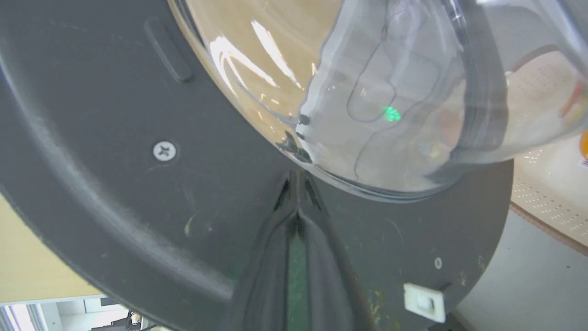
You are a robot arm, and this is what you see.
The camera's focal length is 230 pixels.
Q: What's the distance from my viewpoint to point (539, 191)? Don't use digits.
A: Forty centimetres.
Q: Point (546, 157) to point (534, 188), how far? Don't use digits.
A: Six centimetres.
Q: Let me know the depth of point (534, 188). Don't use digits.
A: Forty-one centimetres.
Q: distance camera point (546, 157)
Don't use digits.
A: Thirty-nine centimetres.
